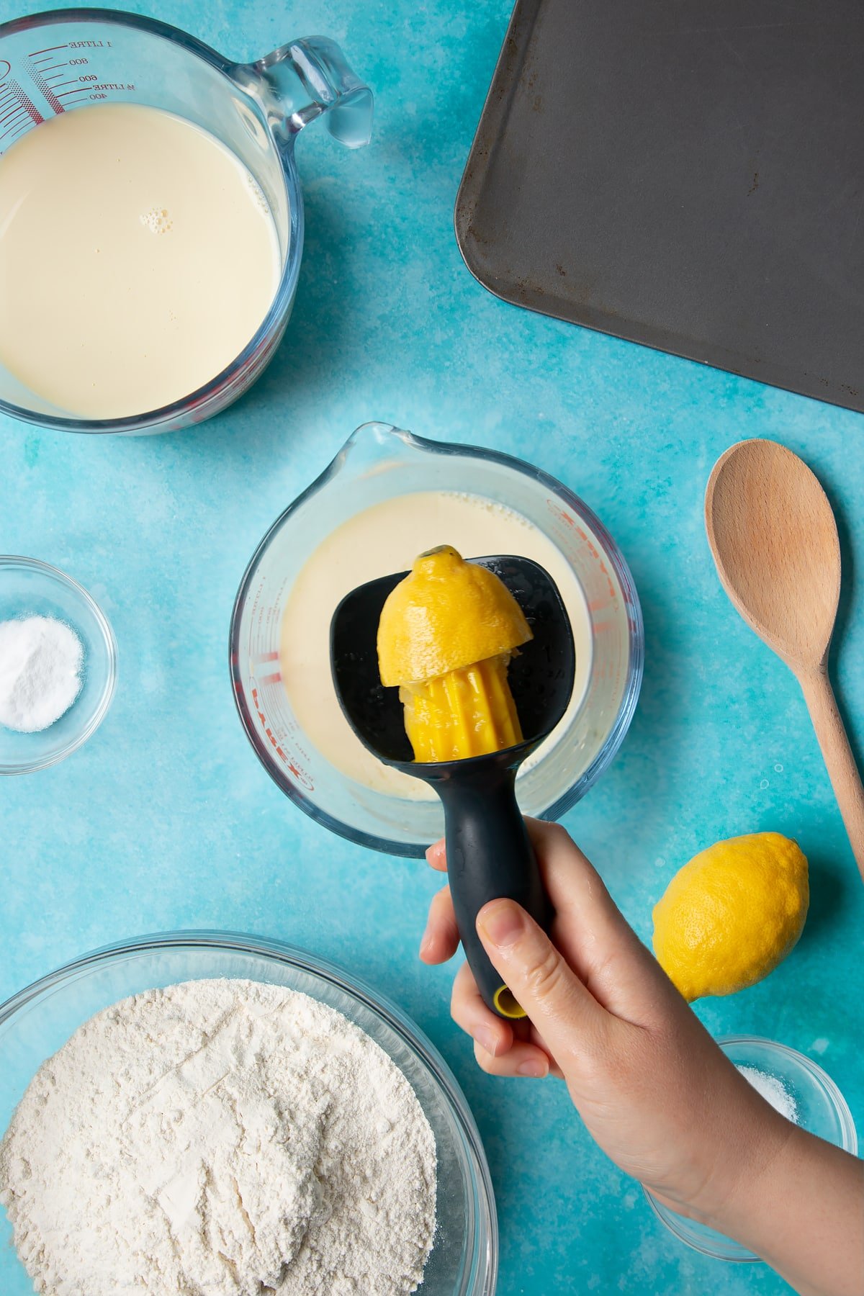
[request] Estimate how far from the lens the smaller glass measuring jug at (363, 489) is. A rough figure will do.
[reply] 43 cm
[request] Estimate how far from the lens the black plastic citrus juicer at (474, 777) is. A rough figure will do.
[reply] 35 cm
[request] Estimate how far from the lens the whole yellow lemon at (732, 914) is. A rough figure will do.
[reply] 40 cm
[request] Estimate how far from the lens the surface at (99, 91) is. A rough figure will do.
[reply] 42 cm
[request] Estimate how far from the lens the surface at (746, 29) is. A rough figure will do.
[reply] 45 cm
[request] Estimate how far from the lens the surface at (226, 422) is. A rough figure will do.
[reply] 45 cm
